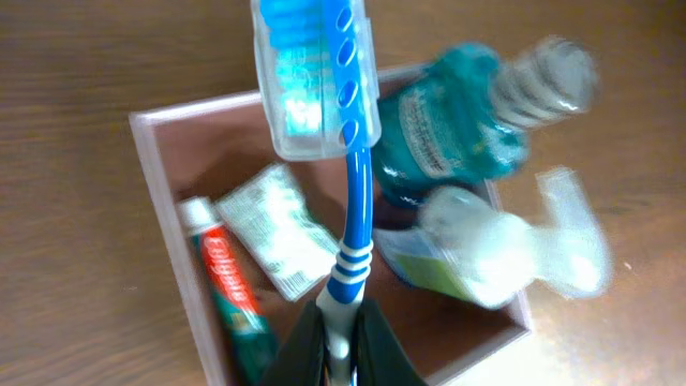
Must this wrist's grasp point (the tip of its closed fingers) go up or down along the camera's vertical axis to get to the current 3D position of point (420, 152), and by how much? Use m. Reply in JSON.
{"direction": "up", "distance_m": 0.060}

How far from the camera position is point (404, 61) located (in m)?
0.325

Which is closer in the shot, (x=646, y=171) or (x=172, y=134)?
(x=172, y=134)

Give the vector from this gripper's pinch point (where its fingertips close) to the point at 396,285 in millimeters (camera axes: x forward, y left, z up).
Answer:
(205, -46, -46)

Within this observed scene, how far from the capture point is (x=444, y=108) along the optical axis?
0.196 metres

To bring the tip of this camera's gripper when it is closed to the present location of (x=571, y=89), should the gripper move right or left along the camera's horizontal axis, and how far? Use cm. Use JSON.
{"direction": "right", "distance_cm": 9.4}

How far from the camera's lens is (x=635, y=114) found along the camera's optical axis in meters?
0.437

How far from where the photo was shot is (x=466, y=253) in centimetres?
19.3

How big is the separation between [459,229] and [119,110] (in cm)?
24.0

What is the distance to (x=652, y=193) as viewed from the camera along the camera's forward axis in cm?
43.4

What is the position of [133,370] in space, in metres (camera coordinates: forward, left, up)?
(0.230, 0.141, -0.118)

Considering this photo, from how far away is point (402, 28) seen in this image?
0.328m

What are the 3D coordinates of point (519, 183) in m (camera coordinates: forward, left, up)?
(0.360, -0.182, 0.010)

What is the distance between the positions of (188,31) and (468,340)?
311 mm

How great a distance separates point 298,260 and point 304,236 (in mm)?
17

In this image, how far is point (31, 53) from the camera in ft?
0.746

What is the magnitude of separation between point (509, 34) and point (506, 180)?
16.1 cm

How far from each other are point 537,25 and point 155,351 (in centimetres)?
48.5

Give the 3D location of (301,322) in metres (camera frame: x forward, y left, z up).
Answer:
(0.079, 0.010, -0.029)

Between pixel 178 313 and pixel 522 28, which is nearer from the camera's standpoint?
pixel 178 313

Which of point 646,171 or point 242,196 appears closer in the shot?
point 242,196

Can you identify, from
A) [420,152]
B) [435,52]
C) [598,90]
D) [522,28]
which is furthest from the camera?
[598,90]

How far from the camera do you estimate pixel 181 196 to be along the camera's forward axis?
0.249 meters

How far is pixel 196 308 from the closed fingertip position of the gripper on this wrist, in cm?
10.5

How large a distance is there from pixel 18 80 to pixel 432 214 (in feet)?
0.909

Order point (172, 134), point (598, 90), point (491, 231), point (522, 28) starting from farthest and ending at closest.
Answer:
point (598, 90)
point (522, 28)
point (172, 134)
point (491, 231)

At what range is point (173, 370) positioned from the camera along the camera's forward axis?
0.238 meters
